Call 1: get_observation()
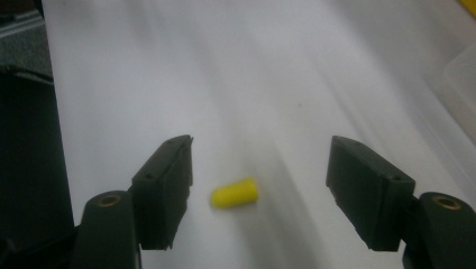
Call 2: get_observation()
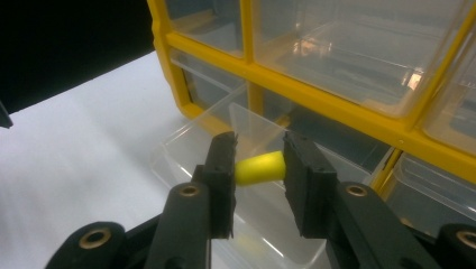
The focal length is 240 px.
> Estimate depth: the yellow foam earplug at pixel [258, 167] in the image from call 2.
The depth is 84 mm.
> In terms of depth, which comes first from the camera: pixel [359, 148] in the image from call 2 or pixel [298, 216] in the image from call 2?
That's pixel [298, 216] in the image from call 2.
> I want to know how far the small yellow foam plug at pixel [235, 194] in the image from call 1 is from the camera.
Maybe 123 mm.
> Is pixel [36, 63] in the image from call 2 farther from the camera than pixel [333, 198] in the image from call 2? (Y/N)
Y
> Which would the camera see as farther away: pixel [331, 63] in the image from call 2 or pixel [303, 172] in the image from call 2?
The more distant is pixel [331, 63] in the image from call 2.
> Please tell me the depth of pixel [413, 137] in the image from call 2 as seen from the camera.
Its depth is about 128 mm.
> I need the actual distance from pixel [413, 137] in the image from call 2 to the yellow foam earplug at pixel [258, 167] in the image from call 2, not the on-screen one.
I'd say 97 mm.
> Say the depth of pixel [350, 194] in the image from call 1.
82 mm.
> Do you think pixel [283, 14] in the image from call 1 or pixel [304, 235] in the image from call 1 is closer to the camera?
Pixel [304, 235] in the image from call 1 is in front.
